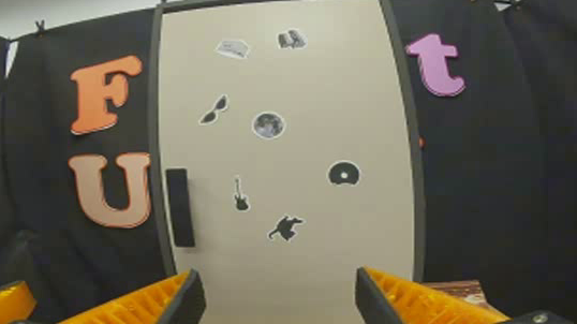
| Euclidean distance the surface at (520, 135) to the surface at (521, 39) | 43.6 cm |
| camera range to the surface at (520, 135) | 108.5 cm |
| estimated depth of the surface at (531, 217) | 105.9 cm |
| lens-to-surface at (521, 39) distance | 103.9 cm |
